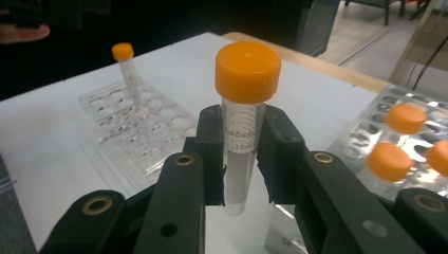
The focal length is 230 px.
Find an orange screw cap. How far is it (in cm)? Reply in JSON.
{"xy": [406, 116], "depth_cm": 15.1}
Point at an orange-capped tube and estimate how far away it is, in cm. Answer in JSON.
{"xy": [247, 60], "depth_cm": 6.4}
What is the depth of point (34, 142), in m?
0.32
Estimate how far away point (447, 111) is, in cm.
24.6
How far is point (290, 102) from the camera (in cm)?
38.6
